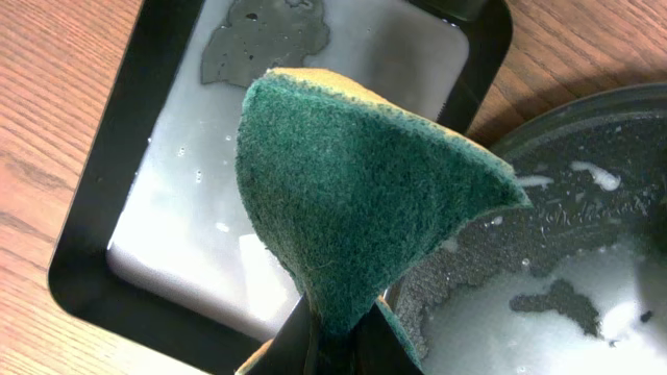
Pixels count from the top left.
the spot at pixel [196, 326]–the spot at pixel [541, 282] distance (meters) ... 0.245
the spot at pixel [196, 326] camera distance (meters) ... 0.236
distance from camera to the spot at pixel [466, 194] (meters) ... 0.070
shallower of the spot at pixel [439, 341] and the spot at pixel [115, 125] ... spot at pixel [115, 125]
